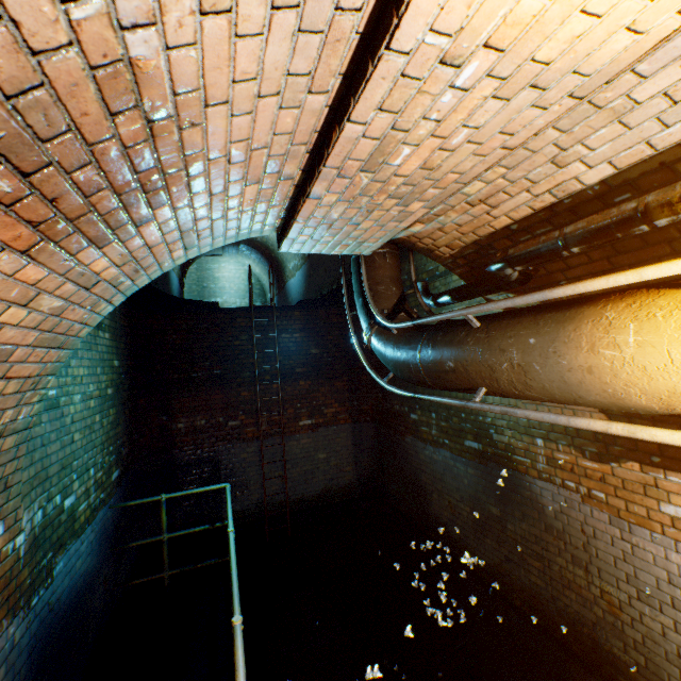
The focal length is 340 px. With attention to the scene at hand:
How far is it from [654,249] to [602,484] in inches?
86.0

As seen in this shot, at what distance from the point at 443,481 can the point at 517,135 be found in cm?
504

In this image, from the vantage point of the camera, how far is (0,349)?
4.82 ft

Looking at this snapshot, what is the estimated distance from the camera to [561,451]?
3.39 m

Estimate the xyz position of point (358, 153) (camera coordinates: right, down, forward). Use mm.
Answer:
(76, -812, 1481)

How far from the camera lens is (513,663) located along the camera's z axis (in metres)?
3.71

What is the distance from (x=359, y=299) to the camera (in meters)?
3.20

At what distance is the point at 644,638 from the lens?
2.84 metres

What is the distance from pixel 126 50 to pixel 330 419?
706 cm

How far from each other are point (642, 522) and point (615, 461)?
0.49 meters

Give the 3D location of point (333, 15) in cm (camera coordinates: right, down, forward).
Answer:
(-2, -91, 96)

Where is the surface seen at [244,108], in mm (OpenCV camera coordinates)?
(-336, -812, 1189)

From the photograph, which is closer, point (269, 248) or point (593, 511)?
point (593, 511)

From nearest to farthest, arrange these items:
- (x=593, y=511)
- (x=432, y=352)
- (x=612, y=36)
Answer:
(x=612, y=36), (x=432, y=352), (x=593, y=511)

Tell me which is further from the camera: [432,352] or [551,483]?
[551,483]

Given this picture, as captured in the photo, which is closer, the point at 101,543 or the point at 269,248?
the point at 101,543

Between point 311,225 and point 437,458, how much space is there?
14.7ft

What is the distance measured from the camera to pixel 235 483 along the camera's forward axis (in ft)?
22.0

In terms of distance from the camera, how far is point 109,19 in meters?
0.72

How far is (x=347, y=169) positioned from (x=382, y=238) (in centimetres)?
106

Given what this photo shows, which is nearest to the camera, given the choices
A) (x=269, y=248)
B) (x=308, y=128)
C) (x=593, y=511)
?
(x=308, y=128)

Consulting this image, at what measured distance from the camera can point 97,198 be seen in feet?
3.99

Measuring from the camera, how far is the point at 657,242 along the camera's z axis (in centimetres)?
191
